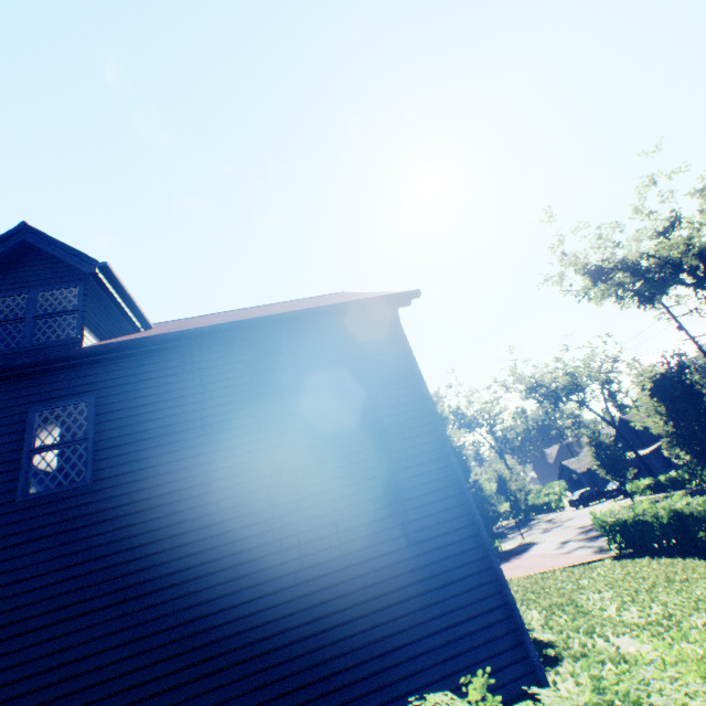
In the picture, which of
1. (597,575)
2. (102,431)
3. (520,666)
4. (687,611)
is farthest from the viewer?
(597,575)

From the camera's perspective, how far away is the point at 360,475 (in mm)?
6219

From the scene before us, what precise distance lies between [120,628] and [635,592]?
37.4ft

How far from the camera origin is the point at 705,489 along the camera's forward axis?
24.8 meters

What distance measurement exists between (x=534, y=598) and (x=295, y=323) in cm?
881

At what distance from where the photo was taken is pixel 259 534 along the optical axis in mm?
5633

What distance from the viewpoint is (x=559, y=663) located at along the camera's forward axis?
5.51 meters

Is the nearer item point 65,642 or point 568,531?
point 65,642

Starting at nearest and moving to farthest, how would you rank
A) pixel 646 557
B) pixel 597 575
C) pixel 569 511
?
pixel 597 575 < pixel 646 557 < pixel 569 511

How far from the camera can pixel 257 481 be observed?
19.7 feet

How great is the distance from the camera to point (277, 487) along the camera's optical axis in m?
6.00

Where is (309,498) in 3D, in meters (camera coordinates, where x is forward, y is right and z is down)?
(5.96, -0.74, 2.45)

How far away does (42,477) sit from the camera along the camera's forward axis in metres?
10.3

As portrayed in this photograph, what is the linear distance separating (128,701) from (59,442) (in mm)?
3895

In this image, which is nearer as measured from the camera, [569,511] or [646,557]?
[646,557]

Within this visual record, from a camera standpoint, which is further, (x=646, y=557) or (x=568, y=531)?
(x=568, y=531)

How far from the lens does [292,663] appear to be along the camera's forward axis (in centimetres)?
490

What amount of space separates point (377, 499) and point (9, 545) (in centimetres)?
561

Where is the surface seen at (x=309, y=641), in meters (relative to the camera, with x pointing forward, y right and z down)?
(5.04, -0.62, 4.11)

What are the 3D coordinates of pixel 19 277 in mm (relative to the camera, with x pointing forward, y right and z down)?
(7797, -7370, -1669)

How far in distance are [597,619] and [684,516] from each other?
1042 centimetres

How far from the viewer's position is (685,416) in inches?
562

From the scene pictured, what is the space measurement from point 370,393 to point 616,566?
44.0 feet
